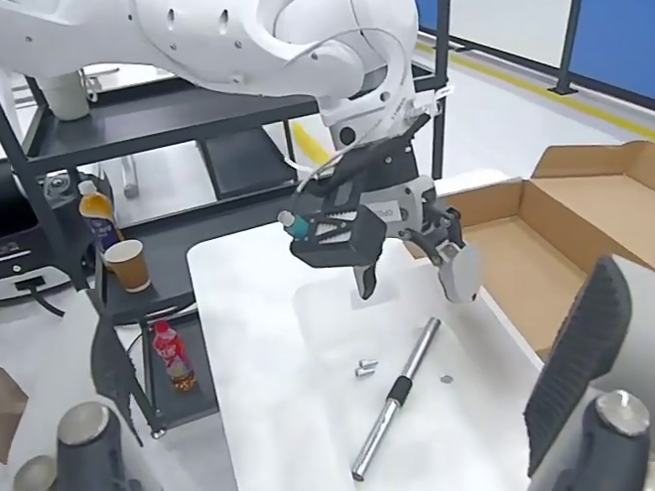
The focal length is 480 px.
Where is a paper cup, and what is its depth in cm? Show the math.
Position in the image: (124, 264)
Edge pixels: (120, 241), (132, 292)
Size in the image = √((132 - 120)² + (292 - 241)²) = 52 px
Physical size ≈ 12.1 cm
Distance = focal length × physical size / size in the image = 480 × 12.1 / 52 = 111.7 cm
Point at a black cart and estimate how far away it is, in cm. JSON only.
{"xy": [169, 136], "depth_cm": 89.6}
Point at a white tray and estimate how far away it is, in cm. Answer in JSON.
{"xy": [298, 473], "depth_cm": 42.9}
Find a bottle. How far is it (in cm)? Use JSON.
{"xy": [173, 352], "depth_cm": 117.6}
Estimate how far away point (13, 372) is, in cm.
144.7
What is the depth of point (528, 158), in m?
2.28
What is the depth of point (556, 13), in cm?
281.2
